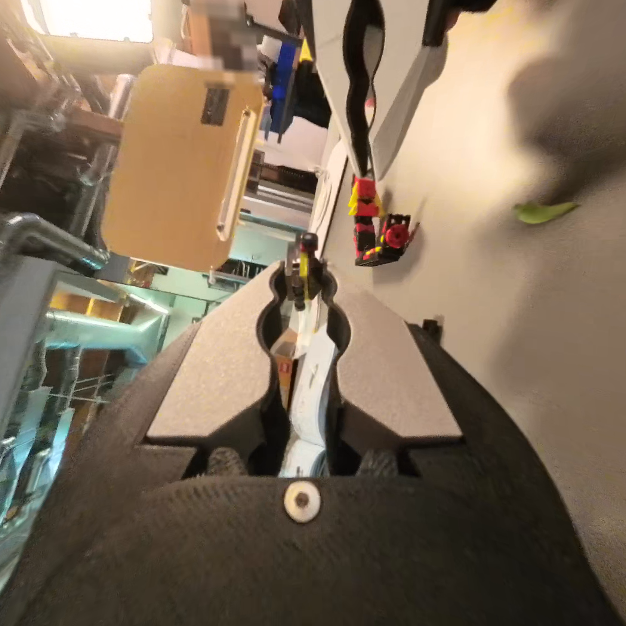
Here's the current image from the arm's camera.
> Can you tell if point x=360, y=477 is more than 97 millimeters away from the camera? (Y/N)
N
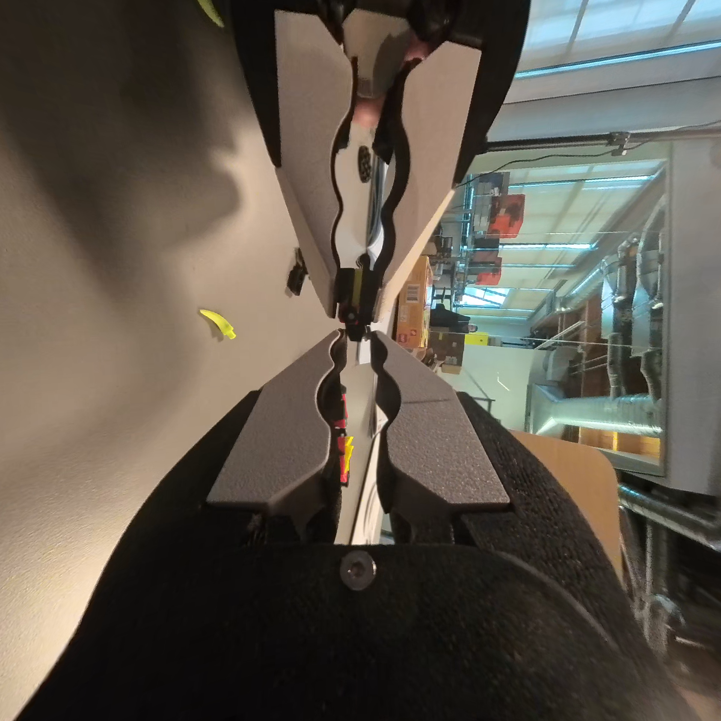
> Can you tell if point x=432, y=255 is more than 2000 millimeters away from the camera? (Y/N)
Y
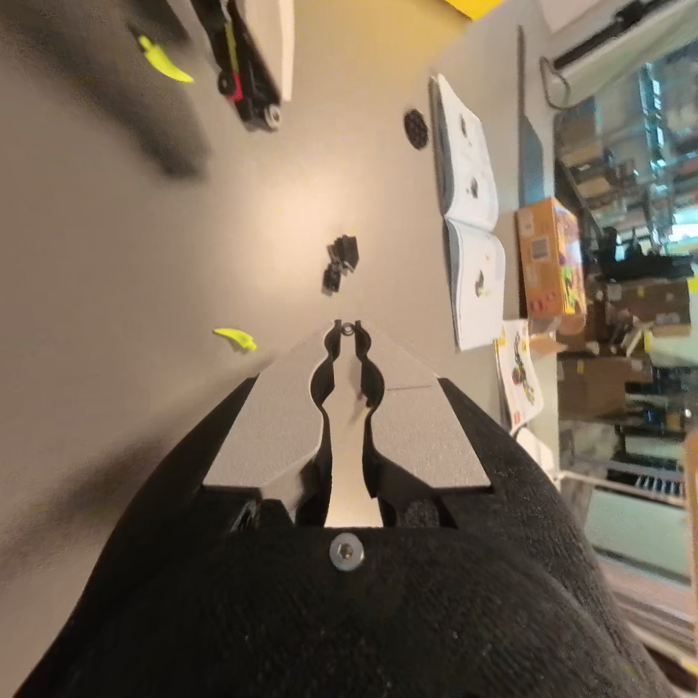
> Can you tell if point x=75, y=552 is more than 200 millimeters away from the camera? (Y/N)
N
